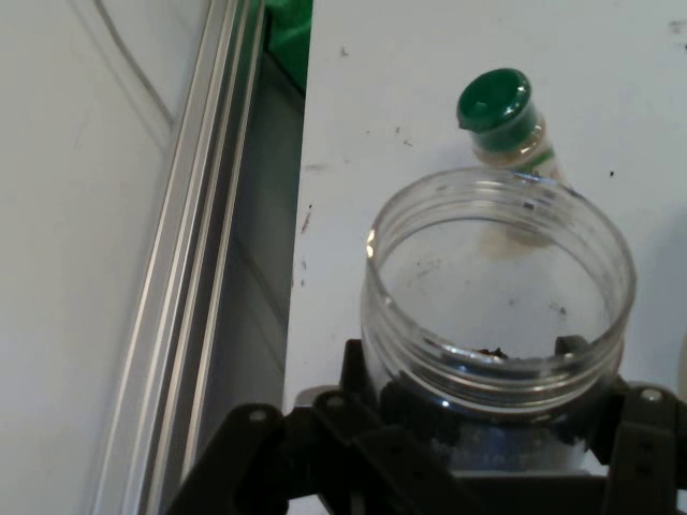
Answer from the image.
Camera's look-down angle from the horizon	43 deg
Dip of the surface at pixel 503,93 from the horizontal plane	6 deg
